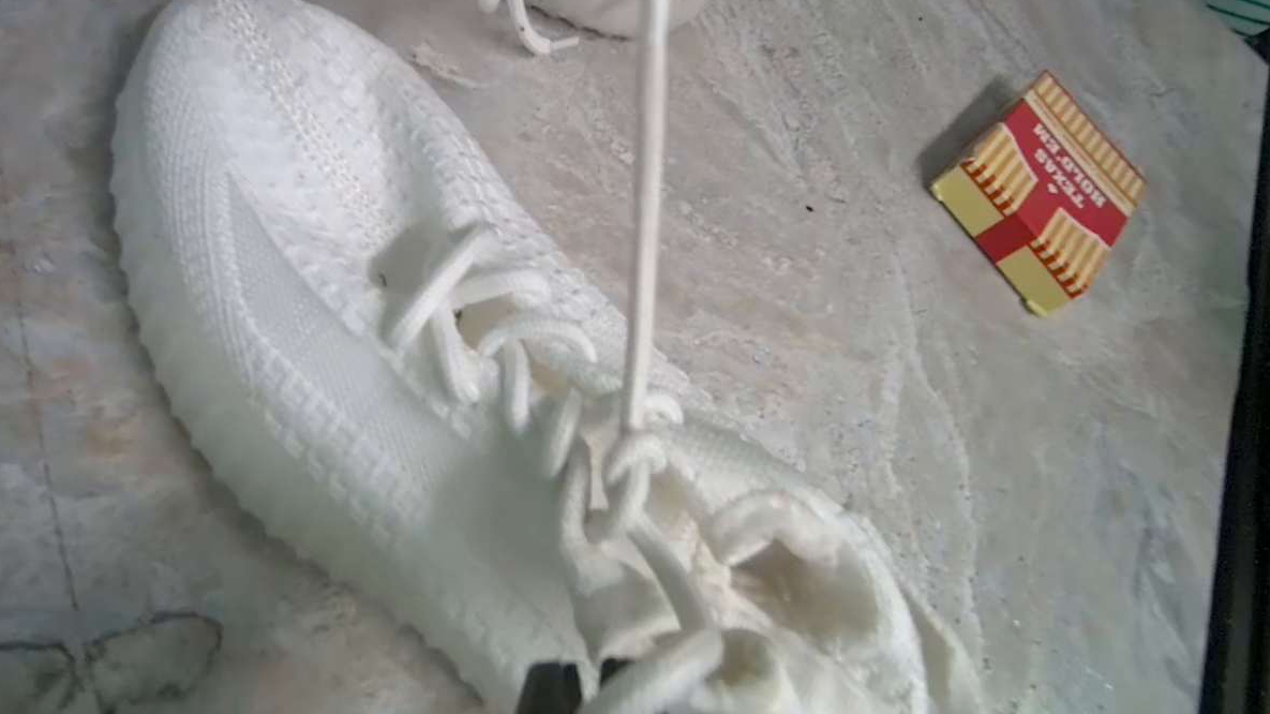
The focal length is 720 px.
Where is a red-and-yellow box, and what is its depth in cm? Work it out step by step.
Pixel: (1041, 189)
Edge pixels: (988, 131), (1104, 263)
Apparent span = sqrt((1104 - 988)^2 + (263 - 131)^2) = 176 px
Physical span ≈ 6.7 cm
Distance from the camera = focal length * physical span / apparent span = 720 * 6.7 / 176 = 27.4 cm
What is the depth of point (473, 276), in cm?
15.2
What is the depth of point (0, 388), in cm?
15.4
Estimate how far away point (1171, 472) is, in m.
0.289
